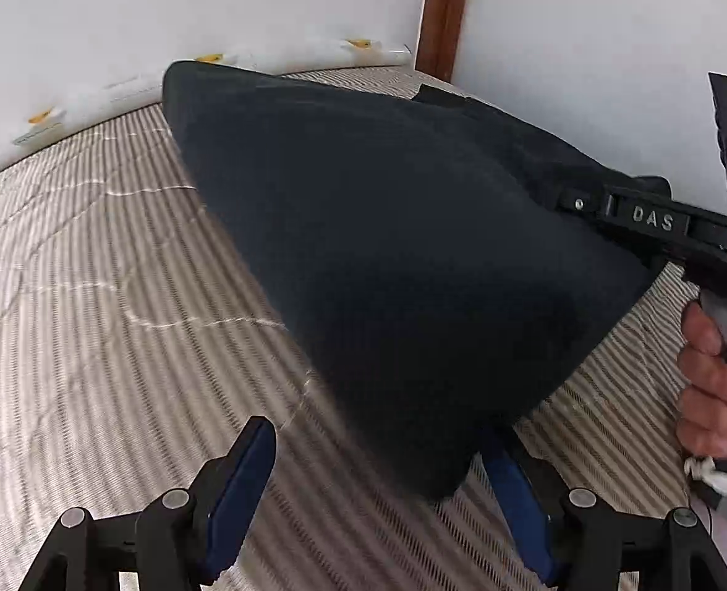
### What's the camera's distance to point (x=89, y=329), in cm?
It's roughly 16.7 cm from the lens.

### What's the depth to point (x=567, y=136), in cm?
52.4 cm from the camera.

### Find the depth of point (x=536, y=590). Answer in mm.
Around 103 mm.

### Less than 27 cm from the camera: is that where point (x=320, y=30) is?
no

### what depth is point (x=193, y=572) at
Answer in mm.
Somewhere near 53 mm.

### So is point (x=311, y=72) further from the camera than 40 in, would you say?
no

